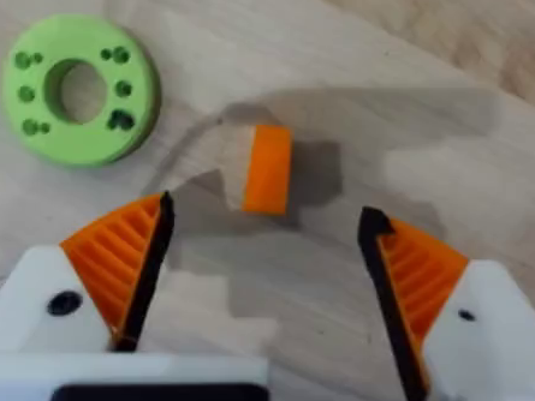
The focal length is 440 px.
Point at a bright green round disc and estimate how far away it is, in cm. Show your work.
Position in the image: (70, 40)
Edges: (3, 90), (158, 90)
Apparent size = 158 - 3 = 155 px
Actual size ≈ 9.0 cm
Distance = focal length × actual size / apparent size = 440 × 9.0 / 155 = 25.5 cm
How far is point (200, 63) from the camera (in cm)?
27.4
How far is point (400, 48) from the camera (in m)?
0.272
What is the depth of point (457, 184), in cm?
28.4
